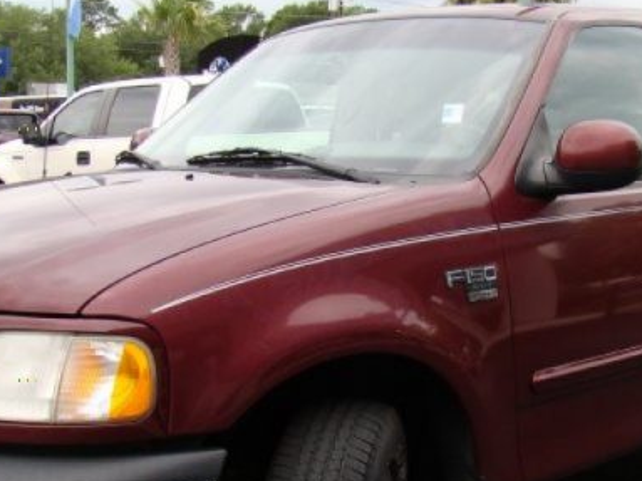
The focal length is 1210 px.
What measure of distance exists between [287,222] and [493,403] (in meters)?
0.76

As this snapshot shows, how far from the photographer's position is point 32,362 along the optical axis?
2.48 meters

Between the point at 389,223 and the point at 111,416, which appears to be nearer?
the point at 111,416

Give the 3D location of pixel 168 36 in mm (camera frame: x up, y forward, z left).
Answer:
(7365, 44291, 5496)

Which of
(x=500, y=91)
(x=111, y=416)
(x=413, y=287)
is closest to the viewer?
(x=111, y=416)

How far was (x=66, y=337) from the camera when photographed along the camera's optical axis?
2.47 m

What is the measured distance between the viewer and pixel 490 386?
123 inches

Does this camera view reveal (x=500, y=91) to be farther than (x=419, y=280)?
Yes

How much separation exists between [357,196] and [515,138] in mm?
575

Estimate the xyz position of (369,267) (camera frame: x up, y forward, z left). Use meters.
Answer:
(-0.06, 2.86, -0.11)

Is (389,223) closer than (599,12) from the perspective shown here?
Yes

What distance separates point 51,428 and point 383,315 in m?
0.82

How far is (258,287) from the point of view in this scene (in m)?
2.64

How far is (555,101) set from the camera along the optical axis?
3622 mm

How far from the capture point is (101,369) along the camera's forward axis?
2451mm

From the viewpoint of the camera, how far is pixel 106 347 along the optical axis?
8.06 ft

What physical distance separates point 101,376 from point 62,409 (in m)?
0.10

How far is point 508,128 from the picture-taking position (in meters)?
3.40

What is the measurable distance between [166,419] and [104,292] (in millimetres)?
293

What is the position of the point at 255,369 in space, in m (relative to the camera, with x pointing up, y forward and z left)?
(-0.27, 2.57, 0.14)

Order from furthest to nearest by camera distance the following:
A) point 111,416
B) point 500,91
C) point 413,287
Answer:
point 500,91 > point 413,287 > point 111,416

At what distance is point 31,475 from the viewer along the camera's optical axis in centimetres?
240

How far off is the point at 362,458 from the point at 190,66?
4916 centimetres
